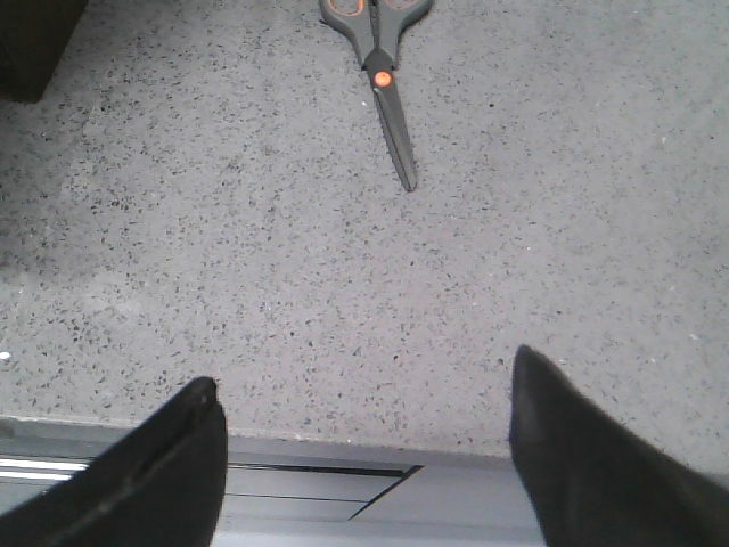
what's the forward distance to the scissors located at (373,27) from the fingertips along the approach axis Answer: 0.303m more.
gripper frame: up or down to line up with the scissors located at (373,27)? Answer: Shift up.
